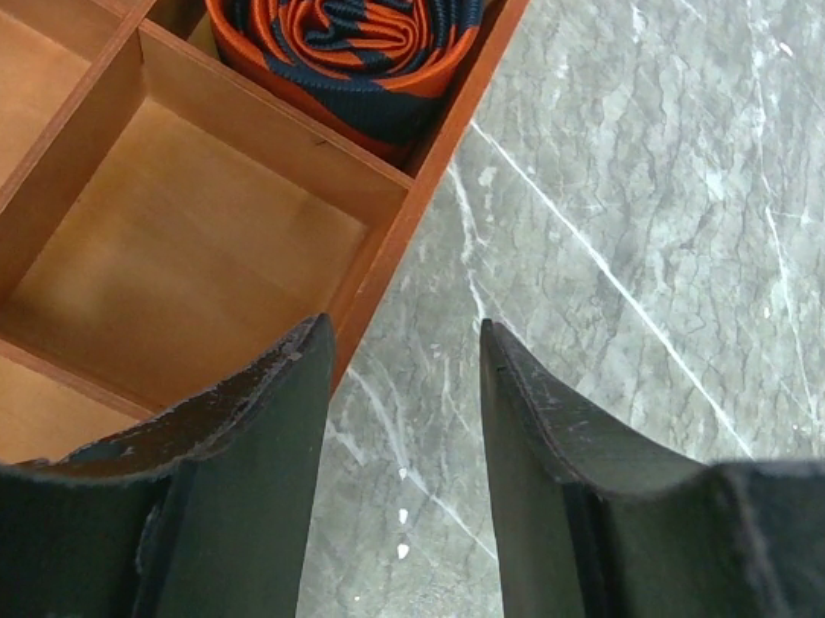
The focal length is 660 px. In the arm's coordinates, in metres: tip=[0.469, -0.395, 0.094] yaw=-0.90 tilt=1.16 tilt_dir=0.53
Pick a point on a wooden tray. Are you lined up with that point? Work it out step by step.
Wooden tray: pixel (81, 218)
Where the gripper would land, going straight down: (346, 361)
Error right in the picture: about -0.083 m
Error up in the picture: about 0.037 m
Picture right, in the arm's axes = (cos(yaw), sin(yaw)) = (cos(-0.90), sin(-0.90)) = (0.622, -0.783)
Picture up, in the arm's axes = (-sin(yaw), cos(yaw)) = (0.783, 0.622)
Move = error right * picture right + error up * picture up = -0.083 * (0.622, -0.783) + 0.037 * (0.783, 0.622) = (-0.023, 0.088) m
Target = tip + move = (0.469, -0.395) + (-0.023, 0.088) = (0.446, -0.307) m
Distance to move = sqrt((-0.023)^2 + 0.088^2) = 0.091 m
Lined up (within 0.02 m)? 0.091 >= 0.02, so no
